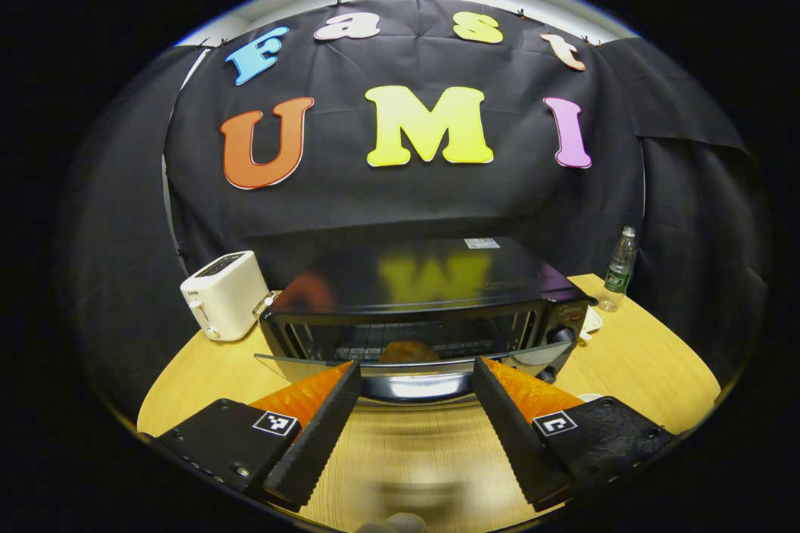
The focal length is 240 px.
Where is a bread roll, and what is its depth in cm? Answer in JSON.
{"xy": [407, 352], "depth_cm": 25.2}
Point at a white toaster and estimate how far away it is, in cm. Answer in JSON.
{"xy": [223, 294], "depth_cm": 33.4}
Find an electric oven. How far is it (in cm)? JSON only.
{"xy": [424, 306], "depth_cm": 19.6}
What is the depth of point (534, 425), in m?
0.06
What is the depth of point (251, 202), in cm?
50.5
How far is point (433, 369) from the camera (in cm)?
14.2
